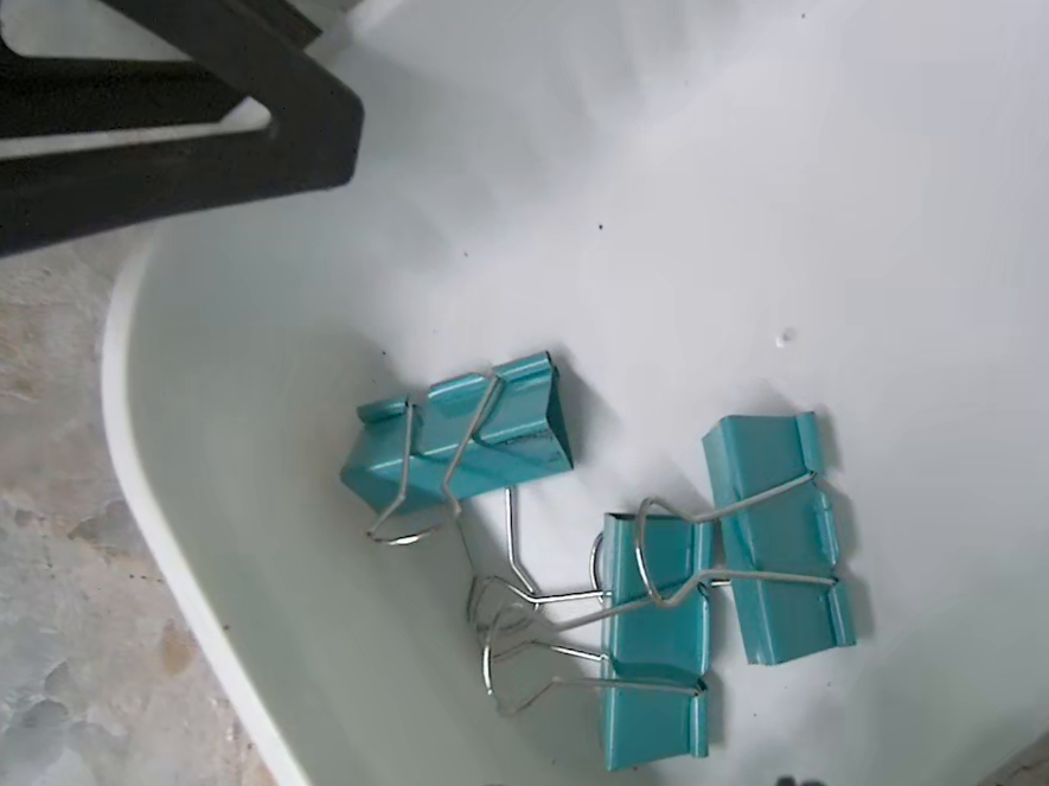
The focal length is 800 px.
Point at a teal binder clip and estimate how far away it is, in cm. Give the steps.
Position in the image: (653, 641)
Opposite edges: (604, 642), (709, 645)
Size in the image = √((709 − 604)² + (645 − 642)²) = 105 px
Real size ≈ 2.4 cm
Depth = focal length × real size ÷ size in the image = 800 × 2.4 ÷ 105 = 18.3 cm
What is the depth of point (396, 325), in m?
0.20
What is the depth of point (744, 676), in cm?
18.4
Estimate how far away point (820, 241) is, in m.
0.20
